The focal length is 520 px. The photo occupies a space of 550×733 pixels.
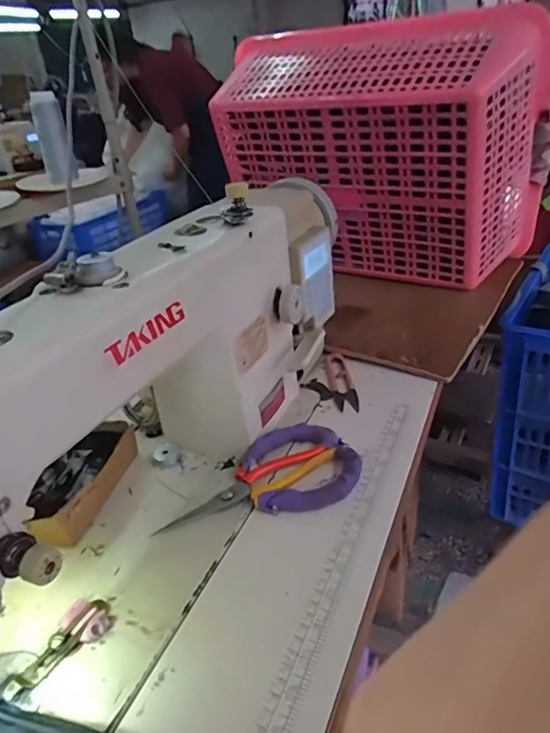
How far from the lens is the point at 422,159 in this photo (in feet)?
2.273

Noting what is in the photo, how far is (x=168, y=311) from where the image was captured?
37.9 cm

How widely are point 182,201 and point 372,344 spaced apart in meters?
2.375

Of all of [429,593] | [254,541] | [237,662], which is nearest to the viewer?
[237,662]

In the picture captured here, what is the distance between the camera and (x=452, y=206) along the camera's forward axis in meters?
0.713

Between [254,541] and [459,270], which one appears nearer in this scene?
[254,541]

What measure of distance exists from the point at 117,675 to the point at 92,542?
0.125 metres

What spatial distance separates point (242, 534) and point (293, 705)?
0.140m

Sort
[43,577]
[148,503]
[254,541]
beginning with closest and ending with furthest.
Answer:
[43,577] → [254,541] → [148,503]

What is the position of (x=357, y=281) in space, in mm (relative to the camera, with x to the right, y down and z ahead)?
(140, -146, 883)

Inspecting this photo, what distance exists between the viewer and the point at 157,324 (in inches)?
14.62

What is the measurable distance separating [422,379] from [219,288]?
29.4 cm

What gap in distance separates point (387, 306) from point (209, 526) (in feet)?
1.556

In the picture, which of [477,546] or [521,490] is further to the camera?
[477,546]

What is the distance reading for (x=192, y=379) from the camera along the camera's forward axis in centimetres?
45.9

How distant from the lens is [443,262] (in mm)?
782

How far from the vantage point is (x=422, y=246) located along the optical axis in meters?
0.785

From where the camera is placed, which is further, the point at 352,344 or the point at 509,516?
the point at 509,516

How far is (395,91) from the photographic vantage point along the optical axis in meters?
0.658

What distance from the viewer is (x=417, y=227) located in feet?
2.520

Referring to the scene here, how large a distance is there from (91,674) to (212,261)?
0.314m

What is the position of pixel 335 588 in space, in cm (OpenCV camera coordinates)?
(4.6, 16.8, 39.0)

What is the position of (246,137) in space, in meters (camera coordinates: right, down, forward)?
(-0.046, -0.365, 0.821)
